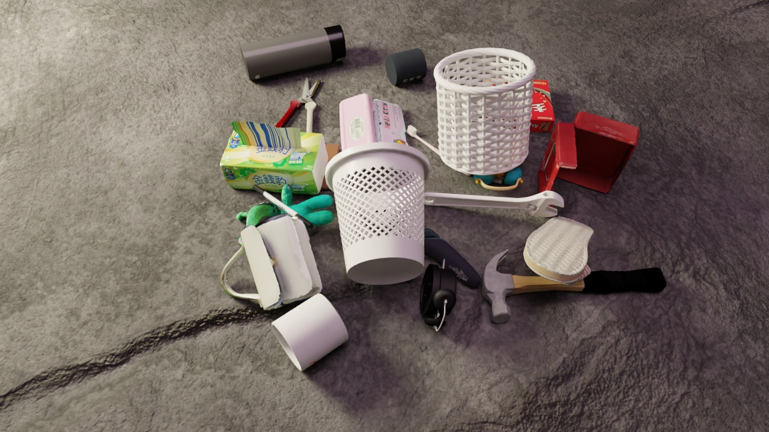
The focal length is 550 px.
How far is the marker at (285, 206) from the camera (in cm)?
101.4
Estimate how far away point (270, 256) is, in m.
0.915
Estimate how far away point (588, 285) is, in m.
0.972
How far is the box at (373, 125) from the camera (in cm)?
118.1
